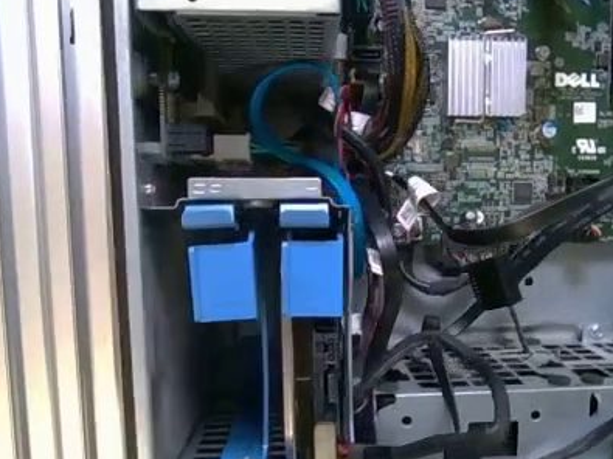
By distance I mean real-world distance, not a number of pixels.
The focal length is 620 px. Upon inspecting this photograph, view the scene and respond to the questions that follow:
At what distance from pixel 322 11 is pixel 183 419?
17.7 centimetres

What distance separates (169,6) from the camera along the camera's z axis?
19.6 centimetres

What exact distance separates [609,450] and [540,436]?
0.108 feet

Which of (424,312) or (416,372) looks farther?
(424,312)

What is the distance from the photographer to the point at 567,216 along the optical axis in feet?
1.11

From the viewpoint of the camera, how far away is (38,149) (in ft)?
1.19

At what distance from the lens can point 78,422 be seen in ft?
1.20

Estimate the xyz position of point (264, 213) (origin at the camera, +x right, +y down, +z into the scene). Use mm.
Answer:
(-14, -5, 215)

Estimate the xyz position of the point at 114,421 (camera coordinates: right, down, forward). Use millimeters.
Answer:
(-113, 114, 366)

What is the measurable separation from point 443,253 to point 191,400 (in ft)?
0.52

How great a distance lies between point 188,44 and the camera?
23.2 centimetres

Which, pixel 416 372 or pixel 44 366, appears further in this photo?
pixel 44 366

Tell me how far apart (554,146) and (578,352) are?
4.65 inches

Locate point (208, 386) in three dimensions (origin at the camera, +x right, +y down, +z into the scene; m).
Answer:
(-0.051, 0.083, 0.323)

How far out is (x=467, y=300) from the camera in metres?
0.35

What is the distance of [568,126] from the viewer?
0.34m

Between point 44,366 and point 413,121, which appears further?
point 44,366

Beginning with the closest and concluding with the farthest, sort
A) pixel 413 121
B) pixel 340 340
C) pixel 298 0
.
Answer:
pixel 298 0
pixel 340 340
pixel 413 121

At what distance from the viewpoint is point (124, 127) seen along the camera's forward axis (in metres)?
0.19

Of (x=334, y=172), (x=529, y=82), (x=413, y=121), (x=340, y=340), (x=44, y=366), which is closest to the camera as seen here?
(x=340, y=340)

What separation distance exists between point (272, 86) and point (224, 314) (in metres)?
0.11

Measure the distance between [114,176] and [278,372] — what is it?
0.10 m

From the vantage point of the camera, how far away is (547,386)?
272 millimetres
